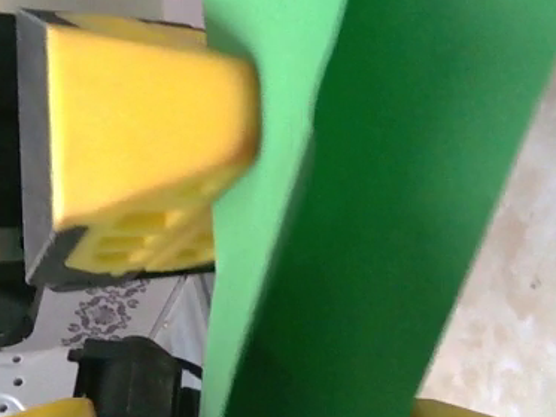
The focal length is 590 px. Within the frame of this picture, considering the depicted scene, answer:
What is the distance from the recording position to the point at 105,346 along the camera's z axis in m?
0.406

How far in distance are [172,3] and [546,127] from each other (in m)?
0.414

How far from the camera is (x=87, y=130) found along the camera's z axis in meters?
0.088

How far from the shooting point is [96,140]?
0.288 feet

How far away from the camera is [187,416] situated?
423 millimetres

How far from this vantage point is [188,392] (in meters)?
0.437

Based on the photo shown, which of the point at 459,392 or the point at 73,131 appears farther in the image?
the point at 459,392

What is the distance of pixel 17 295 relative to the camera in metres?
0.231

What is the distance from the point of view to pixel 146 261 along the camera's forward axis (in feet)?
0.396

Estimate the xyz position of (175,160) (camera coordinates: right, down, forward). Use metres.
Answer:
(-0.015, -0.007, 0.086)

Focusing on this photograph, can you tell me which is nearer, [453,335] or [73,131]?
[73,131]

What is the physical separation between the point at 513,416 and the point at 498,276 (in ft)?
0.240

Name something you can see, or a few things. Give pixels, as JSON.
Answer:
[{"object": "paper", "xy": [406, 143]}]

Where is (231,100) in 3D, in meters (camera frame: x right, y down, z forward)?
(-0.007, -0.016, 0.084)

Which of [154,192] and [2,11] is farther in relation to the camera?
[2,11]

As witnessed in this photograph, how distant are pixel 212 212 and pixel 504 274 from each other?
25.8cm

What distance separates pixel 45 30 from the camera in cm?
9.1

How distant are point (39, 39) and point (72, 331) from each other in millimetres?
705
